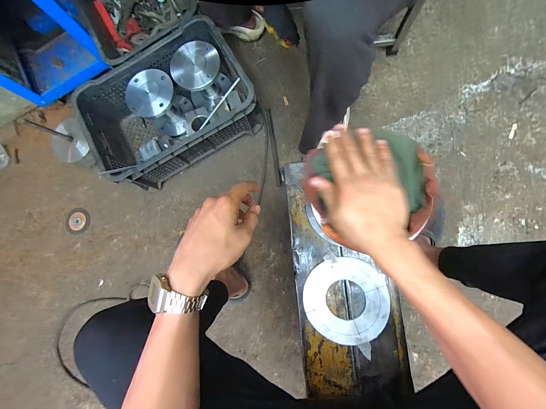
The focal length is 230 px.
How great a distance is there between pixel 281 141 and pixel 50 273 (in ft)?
3.22

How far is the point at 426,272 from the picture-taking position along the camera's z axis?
252 millimetres

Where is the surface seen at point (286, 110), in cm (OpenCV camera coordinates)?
(5.1, -34.3, 85.8)

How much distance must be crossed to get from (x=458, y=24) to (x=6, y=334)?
6.226ft

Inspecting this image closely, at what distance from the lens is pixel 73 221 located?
0.87m

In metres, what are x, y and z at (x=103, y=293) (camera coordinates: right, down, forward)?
(-0.600, 0.314, 0.827)

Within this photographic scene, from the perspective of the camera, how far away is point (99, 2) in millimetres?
970

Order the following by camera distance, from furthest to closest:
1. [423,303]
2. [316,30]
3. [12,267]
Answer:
[12,267] > [316,30] > [423,303]

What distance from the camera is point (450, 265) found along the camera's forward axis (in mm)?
520

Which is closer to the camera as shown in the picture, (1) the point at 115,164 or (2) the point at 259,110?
(1) the point at 115,164

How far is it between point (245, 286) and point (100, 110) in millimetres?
797

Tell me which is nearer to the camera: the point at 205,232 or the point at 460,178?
the point at 205,232

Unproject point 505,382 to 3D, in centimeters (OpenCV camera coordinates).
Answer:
(20.8, 16.0, 20.9)

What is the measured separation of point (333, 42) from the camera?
38.5cm

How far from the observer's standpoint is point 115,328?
1.130 feet

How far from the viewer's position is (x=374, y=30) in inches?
16.31

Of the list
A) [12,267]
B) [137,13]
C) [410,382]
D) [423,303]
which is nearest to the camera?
[423,303]

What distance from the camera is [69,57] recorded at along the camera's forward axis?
104.3cm

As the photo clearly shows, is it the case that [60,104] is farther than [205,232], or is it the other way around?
[60,104]

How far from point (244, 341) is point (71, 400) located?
0.63m

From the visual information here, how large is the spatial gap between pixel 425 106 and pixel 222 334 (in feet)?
3.38

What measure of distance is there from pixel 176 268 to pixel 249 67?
0.90 metres

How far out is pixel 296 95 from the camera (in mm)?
859
